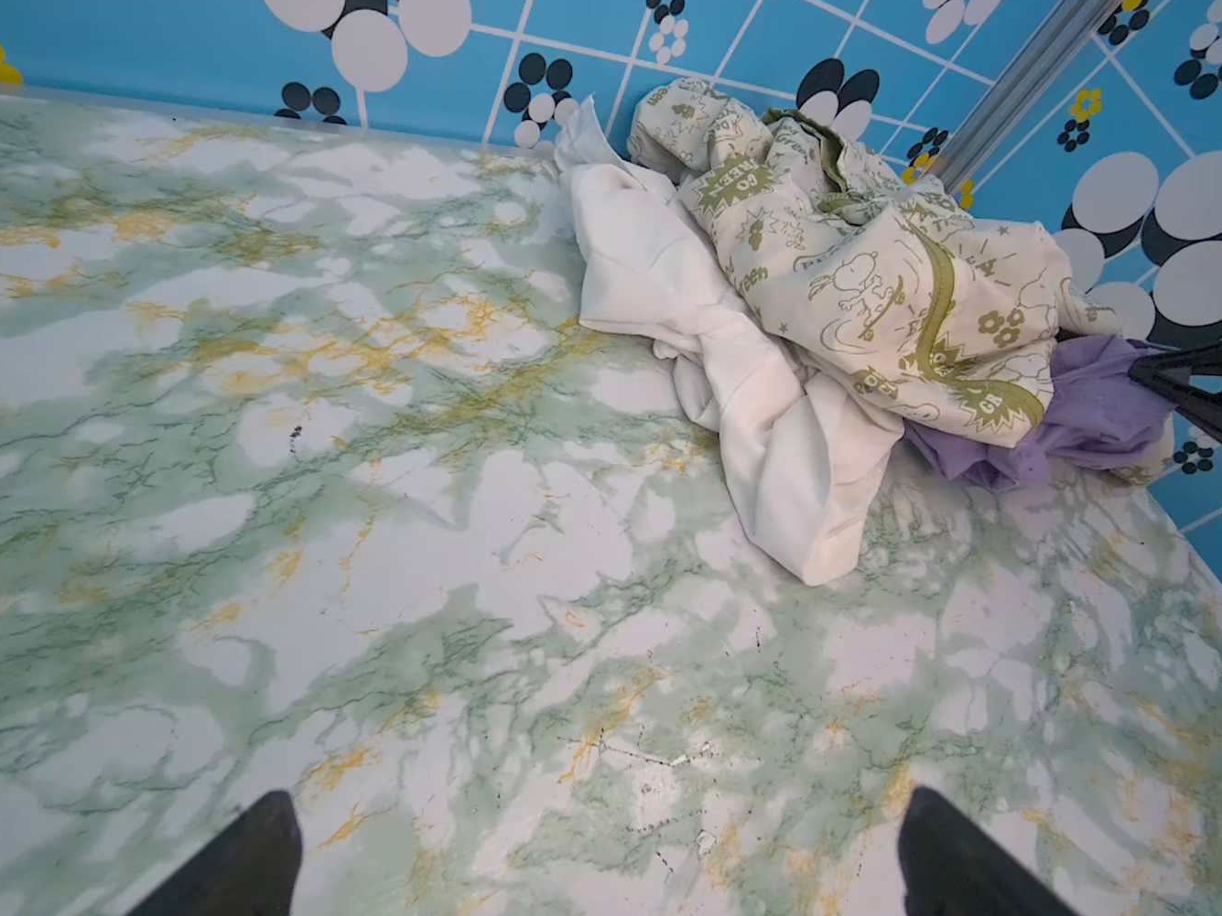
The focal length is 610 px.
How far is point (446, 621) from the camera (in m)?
0.31
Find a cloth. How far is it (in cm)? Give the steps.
Location: (805, 445)
Endpoints: (573, 218), (864, 519)
Size in pixels = sqrt((864 - 573)^2 + (519 - 218)^2) = 419 px
Real size: about 28.7 cm
Depth = focal length * real size / size in pixels = 610 * 28.7 / 419 = 41.8 cm
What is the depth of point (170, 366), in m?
0.33
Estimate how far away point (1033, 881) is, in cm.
7.3
